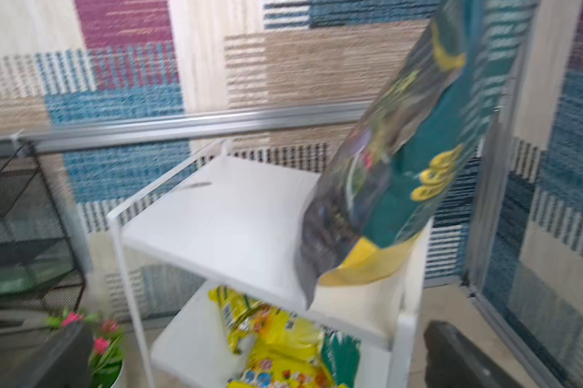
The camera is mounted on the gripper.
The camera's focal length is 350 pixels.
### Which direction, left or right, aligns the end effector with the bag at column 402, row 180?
Right.

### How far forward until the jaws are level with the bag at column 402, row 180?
10.2 cm.

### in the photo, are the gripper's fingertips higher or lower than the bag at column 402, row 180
Lower.

